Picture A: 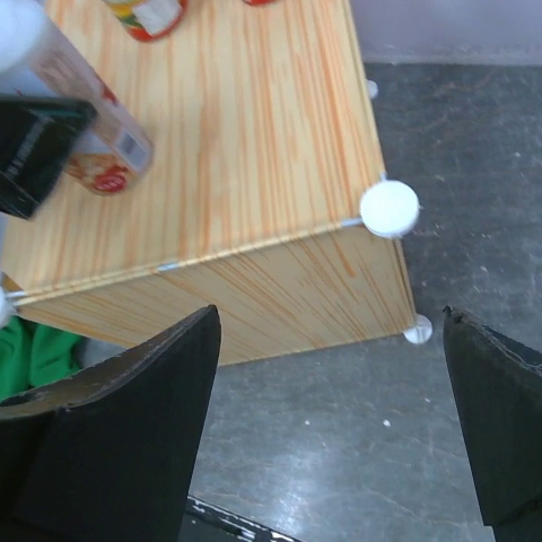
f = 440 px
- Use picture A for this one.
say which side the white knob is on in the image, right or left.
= right
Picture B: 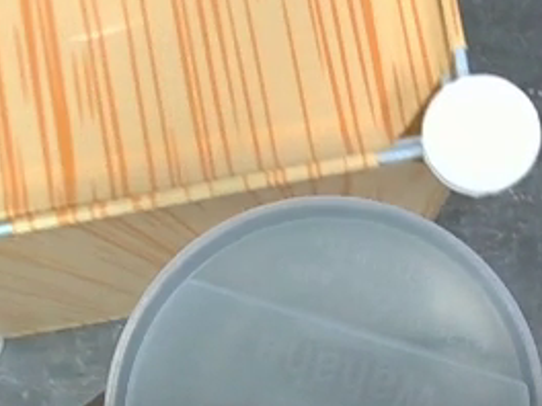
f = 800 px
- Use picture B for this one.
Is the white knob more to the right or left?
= right
